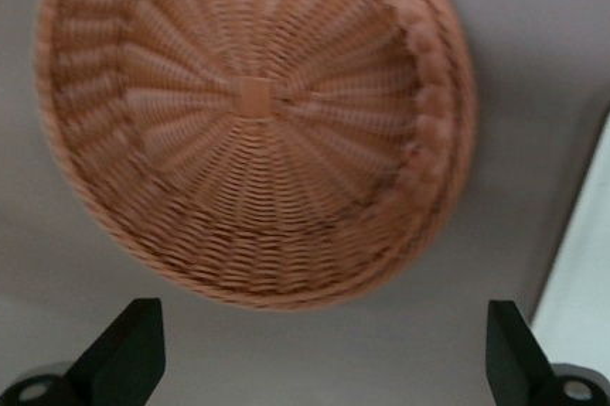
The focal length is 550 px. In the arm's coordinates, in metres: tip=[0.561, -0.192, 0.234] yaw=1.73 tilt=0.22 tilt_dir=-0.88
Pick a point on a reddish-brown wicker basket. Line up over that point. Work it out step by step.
Reddish-brown wicker basket: at (255, 79)
Going straight down, the gripper lands at: (410, 121)
Gap right in the picture ≈ -0.109 m
Gap up in the picture ≈ 0.026 m
Picture right, in the arm's axes = (cos(yaw), sin(yaw)) = (cos(1.73), sin(1.73)) = (-0.159, 0.987)
Picture up, in the arm's axes = (-sin(yaw), cos(yaw)) = (-0.987, -0.159)
Move = gap right · picture right + gap up · picture up = -0.109 · (-0.159, 0.987) + 0.026 · (-0.987, -0.159) = (-0.008, -0.112) m
Goal = tip + move = (0.561, -0.192) + (-0.008, -0.112) = (0.553, -0.304) m
Distance to move = √((-0.008)² + (-0.112)²) = 0.112 m
Lined up before moving (within 0.02 m)? 0.112 ≥ 0.02, so no
